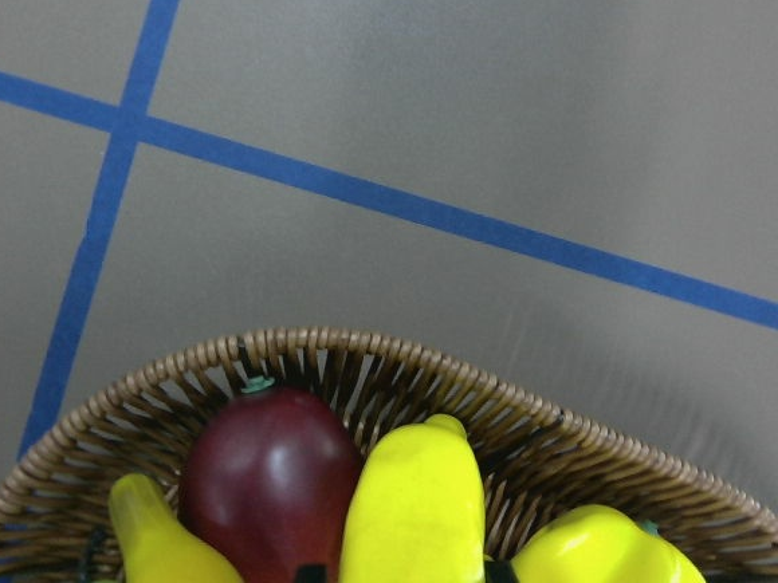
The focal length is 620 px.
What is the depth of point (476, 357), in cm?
23.9
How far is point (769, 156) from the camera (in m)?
0.247
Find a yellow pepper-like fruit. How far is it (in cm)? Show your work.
Location: (416, 522)
Opposite edges: (353, 498), (483, 498)
Size in the image = 483 - 353 = 130 px
Real size ≈ 3.1 cm
Distance from the camera = focal length · real size / size in the image = 620 · 3.1 / 130 = 14.8 cm
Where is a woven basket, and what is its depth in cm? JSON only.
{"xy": [550, 461], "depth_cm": 21.3}
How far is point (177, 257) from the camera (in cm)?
22.9
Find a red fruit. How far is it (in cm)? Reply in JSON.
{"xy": [272, 469], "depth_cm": 17.8}
